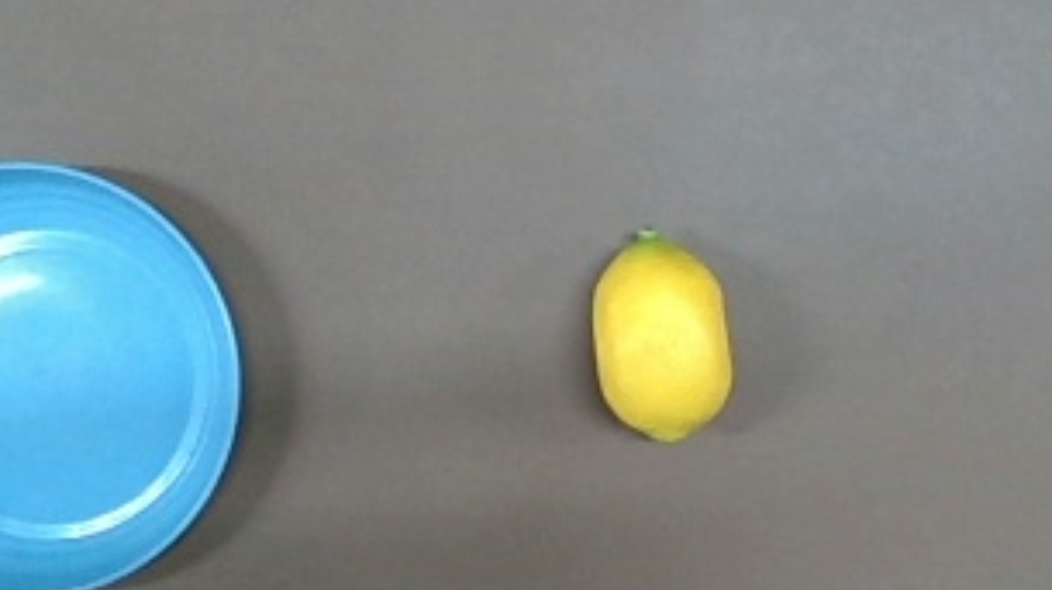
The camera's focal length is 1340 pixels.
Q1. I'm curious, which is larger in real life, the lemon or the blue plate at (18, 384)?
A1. the blue plate

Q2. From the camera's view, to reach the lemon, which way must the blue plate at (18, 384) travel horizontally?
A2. right

